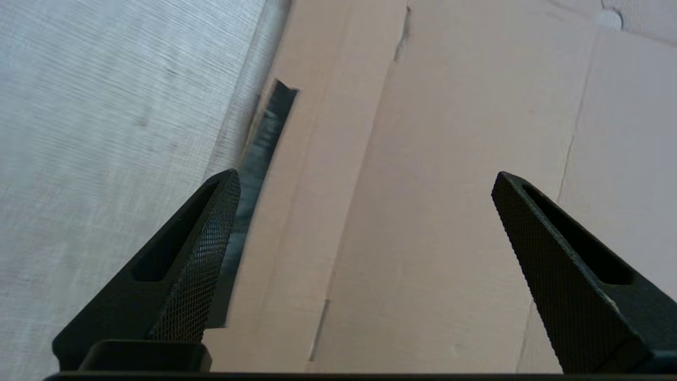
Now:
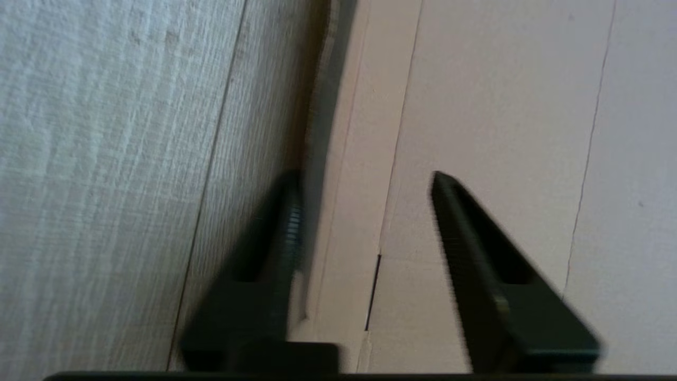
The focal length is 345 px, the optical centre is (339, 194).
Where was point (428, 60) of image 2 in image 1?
[397, 149]
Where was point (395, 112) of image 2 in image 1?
[366, 189]
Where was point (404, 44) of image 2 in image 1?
[377, 137]
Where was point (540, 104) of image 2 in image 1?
hidden
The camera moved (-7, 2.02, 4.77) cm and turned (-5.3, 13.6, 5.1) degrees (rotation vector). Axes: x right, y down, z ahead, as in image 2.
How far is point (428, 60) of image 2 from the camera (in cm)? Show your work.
Same point in image 1: (397, 149)
Lens distortion: small
With the camera's turn undone = (397, 149) rotated by (5.3, -13.6, -5.1) degrees = (309, 115)
Disparity in x = 309 - 428 = -119 px
Pixels from centre = 309 - 339 = -30 px
Depth = (focal length * move right - pixels from centre * move ahead) / disparity = (345 * (-7) - (-30) * 4.77) / (-119) = (-2415 - (-143.1)) / (-119) = -2271.9 / (-119) = 19.1 cm
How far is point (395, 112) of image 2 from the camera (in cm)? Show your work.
Same point in image 1: (366, 189)
Lens distortion: small
With the camera's turn undone = (366, 189) rotated by (5.3, -13.6, -5.1) degrees = (282, 158)
Disparity in x = 282 - 395 = -113 px
Pixels from centre = 282 - 339 = -57 px
Depth = (focal length * move right - pixels from centre * move ahead) / disparity = (345 * (-7) - (-57) * 4.77) / (-113) = (-2415 - (-271.89)) / (-113) = -2143.11 / (-113) = 19.0 cm
